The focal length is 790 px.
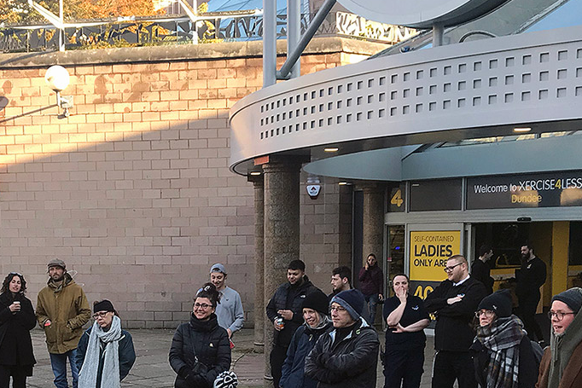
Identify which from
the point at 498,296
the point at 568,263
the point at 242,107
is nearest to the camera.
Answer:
the point at 498,296

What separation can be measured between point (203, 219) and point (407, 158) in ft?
14.4

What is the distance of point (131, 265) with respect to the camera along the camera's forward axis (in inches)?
649

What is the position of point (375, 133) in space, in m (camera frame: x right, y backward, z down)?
(0.83, -7.98, -0.59)

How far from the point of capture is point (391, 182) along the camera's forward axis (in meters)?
15.3

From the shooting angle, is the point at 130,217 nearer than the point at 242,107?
No

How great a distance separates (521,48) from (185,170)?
33.4 ft

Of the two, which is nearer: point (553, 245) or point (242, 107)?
point (242, 107)

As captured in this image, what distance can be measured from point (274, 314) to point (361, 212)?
8431 millimetres

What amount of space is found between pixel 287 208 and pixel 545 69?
4.25 meters

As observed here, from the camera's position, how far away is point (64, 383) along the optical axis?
862 centimetres

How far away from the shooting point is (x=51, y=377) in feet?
36.5

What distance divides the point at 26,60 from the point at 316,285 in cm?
779

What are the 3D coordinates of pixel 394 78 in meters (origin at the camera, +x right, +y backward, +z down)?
(1.00, -7.88, -1.11)

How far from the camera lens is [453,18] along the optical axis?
802 centimetres

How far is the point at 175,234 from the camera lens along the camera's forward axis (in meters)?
16.4

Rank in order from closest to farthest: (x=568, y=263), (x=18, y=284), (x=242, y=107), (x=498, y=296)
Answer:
(x=498, y=296)
(x=18, y=284)
(x=242, y=107)
(x=568, y=263)

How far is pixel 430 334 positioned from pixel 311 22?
23.9 ft

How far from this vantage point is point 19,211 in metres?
16.7

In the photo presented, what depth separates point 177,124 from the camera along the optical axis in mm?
16365

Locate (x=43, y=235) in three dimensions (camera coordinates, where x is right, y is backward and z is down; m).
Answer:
(-5.28, -16.58, 0.89)

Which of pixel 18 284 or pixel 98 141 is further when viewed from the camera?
pixel 98 141

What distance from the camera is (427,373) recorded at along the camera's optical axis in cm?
1170
